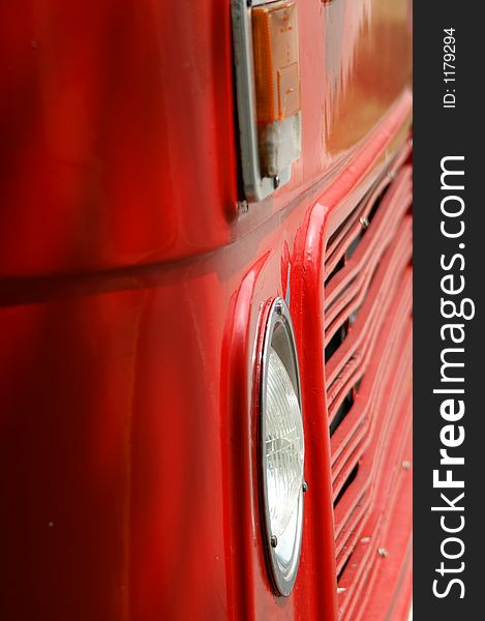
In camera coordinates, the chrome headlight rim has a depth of 106.7 cm.
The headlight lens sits 102.7 cm from the camera.
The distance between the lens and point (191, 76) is 88.4 cm.
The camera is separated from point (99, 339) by 88.3 cm.
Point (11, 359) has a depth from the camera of 88.0 cm.
